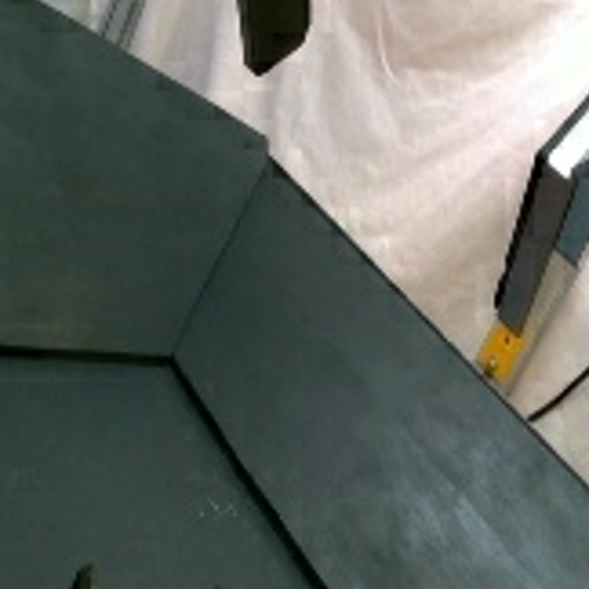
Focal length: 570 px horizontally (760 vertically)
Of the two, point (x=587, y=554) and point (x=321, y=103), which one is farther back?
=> point (x=321, y=103)
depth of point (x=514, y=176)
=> 23 inches
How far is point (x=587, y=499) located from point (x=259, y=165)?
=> 17 inches
